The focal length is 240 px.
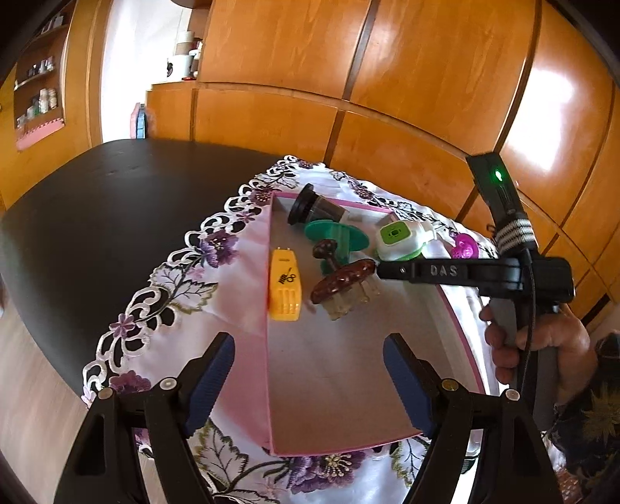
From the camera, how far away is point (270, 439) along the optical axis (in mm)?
114

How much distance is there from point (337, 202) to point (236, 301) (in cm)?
20.7

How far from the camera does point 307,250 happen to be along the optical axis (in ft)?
0.919

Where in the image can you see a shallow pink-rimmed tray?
(272,372)

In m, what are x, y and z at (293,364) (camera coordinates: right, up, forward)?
(-0.012, -0.074, 0.180)

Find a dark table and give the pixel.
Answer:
(97, 202)

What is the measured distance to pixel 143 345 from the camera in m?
0.158

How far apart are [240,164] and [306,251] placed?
28.2 centimetres

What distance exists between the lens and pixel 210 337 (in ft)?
0.594

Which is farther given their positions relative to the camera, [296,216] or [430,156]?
[430,156]

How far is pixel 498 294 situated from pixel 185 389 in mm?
177

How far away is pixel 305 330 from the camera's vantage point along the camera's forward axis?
205 millimetres

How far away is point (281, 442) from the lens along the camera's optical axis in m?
0.133

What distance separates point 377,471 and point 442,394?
0.126 metres

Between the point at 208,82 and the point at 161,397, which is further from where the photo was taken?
the point at 208,82

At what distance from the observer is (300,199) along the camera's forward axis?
0.896 ft

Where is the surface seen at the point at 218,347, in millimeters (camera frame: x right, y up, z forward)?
(-40, -34, 97)

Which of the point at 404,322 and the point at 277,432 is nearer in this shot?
the point at 277,432

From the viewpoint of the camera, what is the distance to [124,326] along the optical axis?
0.164m
